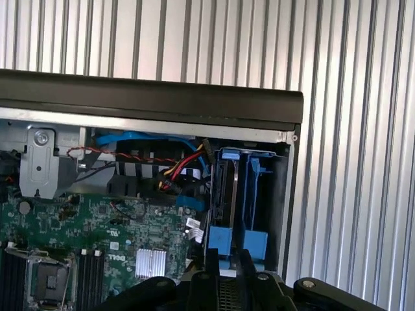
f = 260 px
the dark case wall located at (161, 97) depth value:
22.9cm
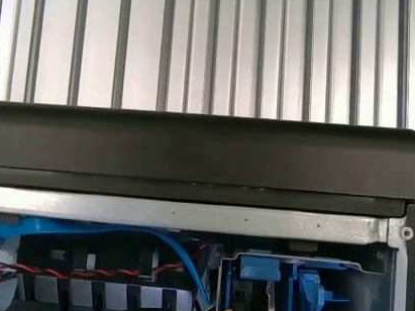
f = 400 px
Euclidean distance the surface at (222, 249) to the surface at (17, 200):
8.8cm
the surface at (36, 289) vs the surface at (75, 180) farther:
the surface at (36, 289)
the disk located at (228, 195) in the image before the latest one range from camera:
24.9cm
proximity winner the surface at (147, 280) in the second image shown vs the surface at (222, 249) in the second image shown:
the surface at (222, 249) in the second image shown
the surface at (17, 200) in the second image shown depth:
16.0cm
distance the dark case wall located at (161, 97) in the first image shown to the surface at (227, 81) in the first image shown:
19.8cm
